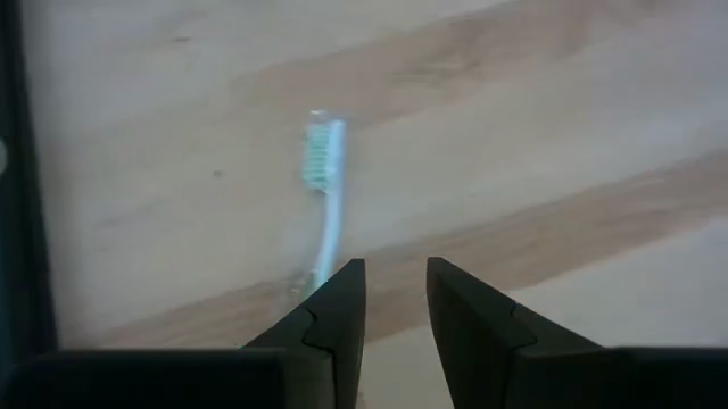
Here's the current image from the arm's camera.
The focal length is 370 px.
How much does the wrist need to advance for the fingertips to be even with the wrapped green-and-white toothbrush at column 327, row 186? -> Looking down the gripper's axis, the fingertips are behind the wrapped green-and-white toothbrush at column 327, row 186 by 2.2 in.
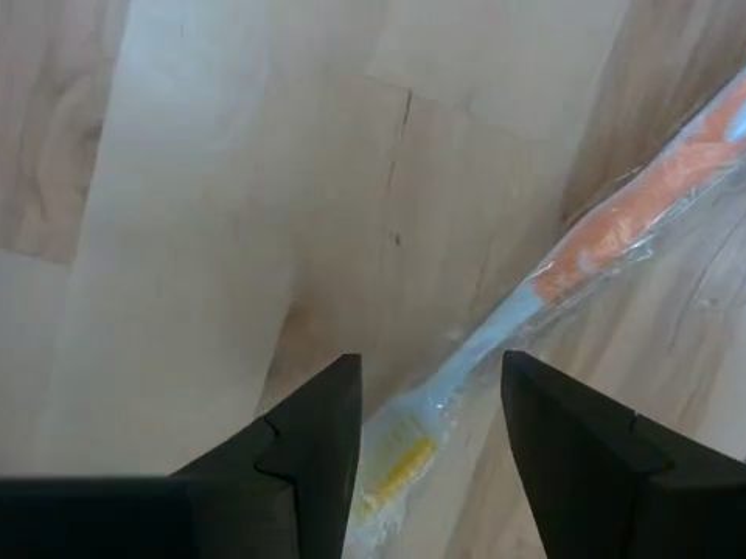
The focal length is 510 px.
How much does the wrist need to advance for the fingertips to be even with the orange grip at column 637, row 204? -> Looking down the gripper's axis, the fingertips are behind the orange grip at column 637, row 204 by 0.6 in.
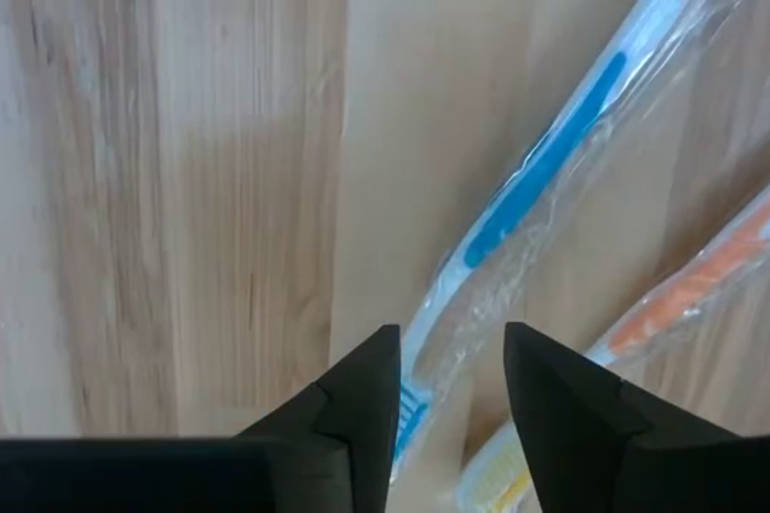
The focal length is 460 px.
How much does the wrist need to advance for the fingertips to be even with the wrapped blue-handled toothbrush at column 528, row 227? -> Looking down the gripper's axis, the fingertips are behind the wrapped blue-handled toothbrush at column 528, row 227 by 0.9 in.
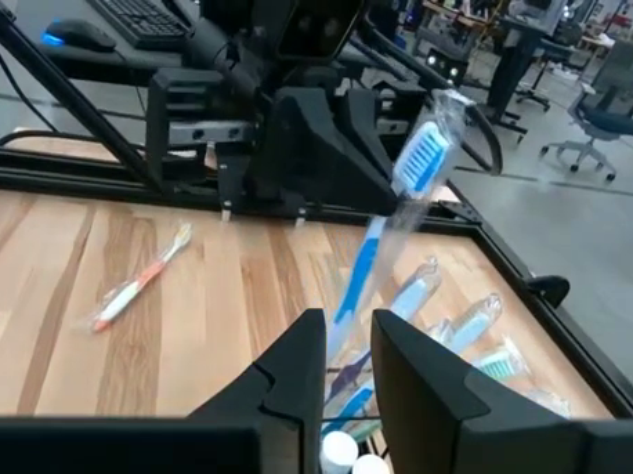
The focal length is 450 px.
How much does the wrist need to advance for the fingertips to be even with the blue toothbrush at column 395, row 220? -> Looking down the gripper's axis, the fingertips are behind the blue toothbrush at column 395, row 220 by 4.5 in.
